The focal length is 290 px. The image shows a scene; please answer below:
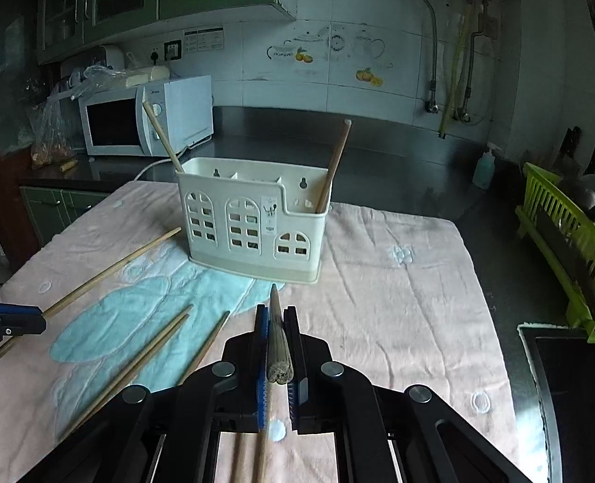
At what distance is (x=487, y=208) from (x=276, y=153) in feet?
2.23

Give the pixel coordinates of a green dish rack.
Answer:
[576, 243]

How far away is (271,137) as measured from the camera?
1.05 metres

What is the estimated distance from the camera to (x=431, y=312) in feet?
1.15

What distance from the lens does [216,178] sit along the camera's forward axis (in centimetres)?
31.7

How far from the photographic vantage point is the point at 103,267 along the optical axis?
37.4cm

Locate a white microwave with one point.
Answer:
[143,120]

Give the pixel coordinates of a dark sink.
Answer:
(590, 392)

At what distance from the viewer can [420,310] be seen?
35.6cm

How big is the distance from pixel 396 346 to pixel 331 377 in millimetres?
272

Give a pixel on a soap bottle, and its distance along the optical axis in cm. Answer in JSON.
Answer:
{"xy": [485, 168], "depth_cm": 80.2}

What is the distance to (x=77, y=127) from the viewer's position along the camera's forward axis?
90.1cm

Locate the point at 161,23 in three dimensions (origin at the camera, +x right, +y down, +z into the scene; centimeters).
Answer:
(-42.3, -72.0, 65.8)

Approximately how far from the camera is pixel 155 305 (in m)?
0.33

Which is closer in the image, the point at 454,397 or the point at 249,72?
the point at 454,397

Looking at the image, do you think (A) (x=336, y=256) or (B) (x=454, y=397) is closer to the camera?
(B) (x=454, y=397)

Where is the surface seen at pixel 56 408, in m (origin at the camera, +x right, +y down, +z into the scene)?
(-0.254, 0.183, 0.185)

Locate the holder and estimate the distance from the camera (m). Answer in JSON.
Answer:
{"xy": [226, 229], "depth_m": 0.358}

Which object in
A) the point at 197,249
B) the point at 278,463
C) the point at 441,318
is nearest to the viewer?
the point at 278,463

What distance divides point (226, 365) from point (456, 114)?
1.13m

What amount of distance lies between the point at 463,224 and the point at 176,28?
1184 millimetres

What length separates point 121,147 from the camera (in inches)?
32.29
